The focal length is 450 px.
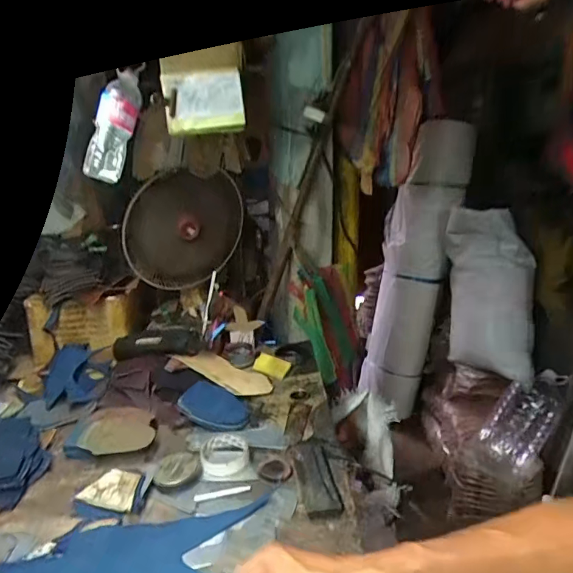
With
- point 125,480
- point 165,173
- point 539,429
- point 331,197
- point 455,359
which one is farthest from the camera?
point 455,359

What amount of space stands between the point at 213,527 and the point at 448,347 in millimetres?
1689

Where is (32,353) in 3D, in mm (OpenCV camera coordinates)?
(-628, 166, 1104)

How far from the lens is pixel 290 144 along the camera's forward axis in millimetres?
1148

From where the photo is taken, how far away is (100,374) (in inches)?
43.21

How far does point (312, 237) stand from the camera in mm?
1213

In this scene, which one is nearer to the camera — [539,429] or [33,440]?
[33,440]

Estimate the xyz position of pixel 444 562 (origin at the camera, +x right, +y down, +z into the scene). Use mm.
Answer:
(126, 220, 356)

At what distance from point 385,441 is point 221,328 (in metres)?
0.51

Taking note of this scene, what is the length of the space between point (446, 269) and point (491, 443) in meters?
0.74

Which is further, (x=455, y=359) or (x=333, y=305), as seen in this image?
(x=455, y=359)

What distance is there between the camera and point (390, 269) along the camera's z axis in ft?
6.86

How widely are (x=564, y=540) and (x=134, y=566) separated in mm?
522

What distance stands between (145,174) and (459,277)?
134.8cm

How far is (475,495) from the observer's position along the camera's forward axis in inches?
63.77

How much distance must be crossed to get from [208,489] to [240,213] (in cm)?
85.7

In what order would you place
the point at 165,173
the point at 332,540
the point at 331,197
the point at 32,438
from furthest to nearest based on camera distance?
the point at 165,173
the point at 331,197
the point at 32,438
the point at 332,540

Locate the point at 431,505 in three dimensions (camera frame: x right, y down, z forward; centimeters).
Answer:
(58.0, 87.7, 178.5)

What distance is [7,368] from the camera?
1.07 metres

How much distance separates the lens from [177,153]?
4.247 feet

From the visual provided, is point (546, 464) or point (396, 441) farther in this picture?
point (396, 441)

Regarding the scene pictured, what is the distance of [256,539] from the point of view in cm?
62.5

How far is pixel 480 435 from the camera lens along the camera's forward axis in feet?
5.45
